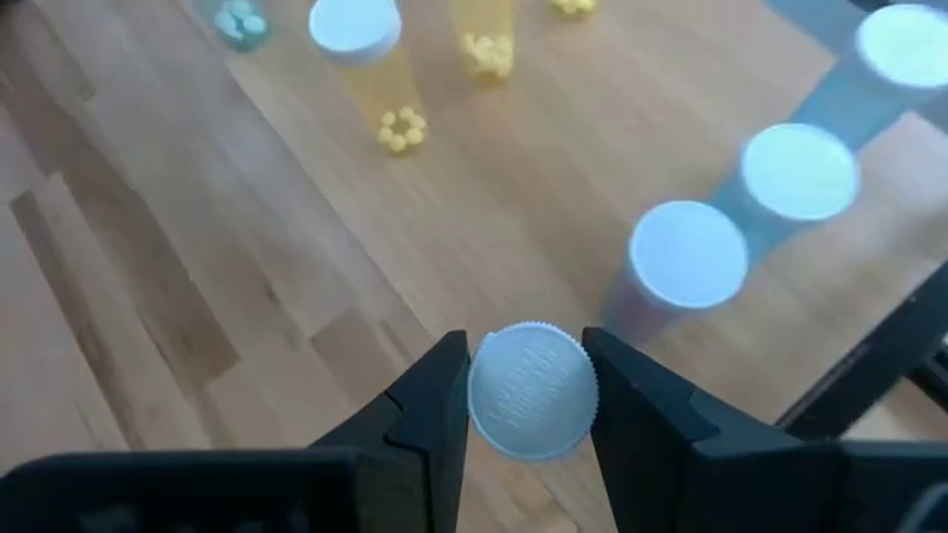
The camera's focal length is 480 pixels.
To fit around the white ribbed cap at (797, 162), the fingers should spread 0.027m.
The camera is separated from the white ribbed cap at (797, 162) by 0.114m.
